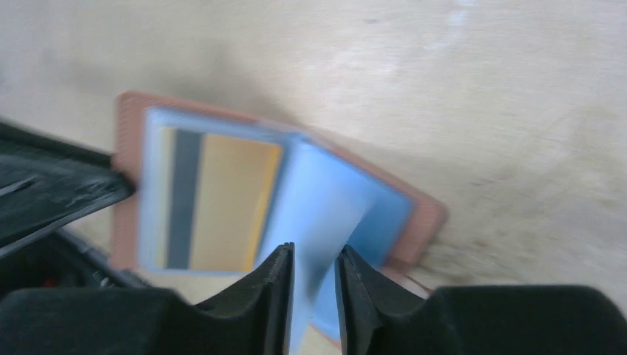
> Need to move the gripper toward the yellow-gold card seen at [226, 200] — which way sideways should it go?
left
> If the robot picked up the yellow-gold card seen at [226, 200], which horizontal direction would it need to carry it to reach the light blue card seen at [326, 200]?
right
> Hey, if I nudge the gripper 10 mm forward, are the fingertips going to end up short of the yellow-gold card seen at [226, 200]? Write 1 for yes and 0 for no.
1
